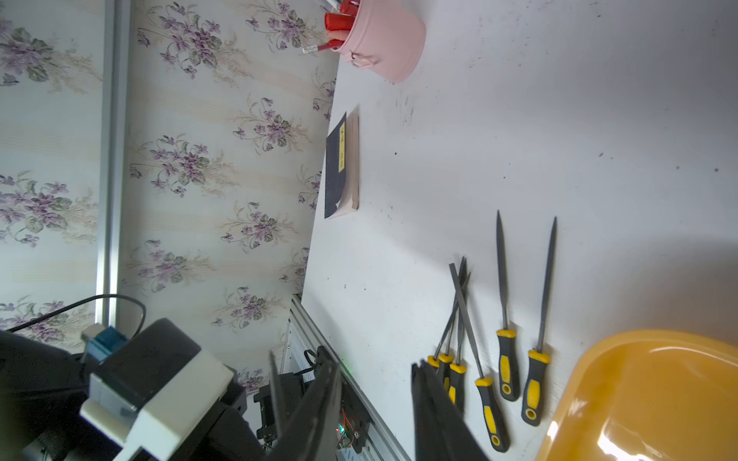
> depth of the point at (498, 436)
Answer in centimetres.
approximately 25.0 centimetres
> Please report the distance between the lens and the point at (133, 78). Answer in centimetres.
approximately 47.8 centimetres
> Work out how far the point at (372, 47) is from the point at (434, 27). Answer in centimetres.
approximately 9.7 centimetres
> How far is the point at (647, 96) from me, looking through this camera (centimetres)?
approximately 19.5 centimetres
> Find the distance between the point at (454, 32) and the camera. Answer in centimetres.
approximately 34.3 centimetres
